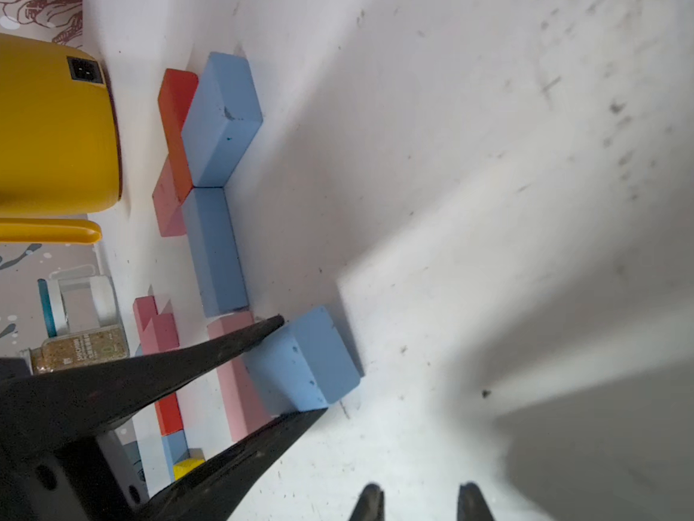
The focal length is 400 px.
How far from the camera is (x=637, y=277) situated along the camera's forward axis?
6.3 centimetres

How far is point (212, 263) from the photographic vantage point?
0.719 feet

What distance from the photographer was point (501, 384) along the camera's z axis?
91 mm

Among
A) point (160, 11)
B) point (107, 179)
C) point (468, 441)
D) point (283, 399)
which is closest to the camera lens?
point (468, 441)

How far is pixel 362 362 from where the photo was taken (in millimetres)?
140

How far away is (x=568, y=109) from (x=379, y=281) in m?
0.071

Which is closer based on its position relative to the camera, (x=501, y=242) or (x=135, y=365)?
(x=501, y=242)

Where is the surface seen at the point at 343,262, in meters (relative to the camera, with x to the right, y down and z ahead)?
(0.000, 0.001, 0.141)

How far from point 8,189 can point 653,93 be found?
0.502 m

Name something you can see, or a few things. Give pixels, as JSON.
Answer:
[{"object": "pink block", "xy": [238, 380]}]

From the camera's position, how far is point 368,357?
0.449 feet

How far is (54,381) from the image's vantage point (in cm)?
12.8

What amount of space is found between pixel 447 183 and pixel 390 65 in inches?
1.38

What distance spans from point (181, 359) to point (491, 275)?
0.344 ft

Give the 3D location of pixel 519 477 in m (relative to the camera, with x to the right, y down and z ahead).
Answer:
(0.042, 0.049, 0.090)

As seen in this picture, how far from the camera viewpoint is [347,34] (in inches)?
4.81

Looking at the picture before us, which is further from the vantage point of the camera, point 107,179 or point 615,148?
point 107,179

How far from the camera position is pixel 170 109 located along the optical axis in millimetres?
237
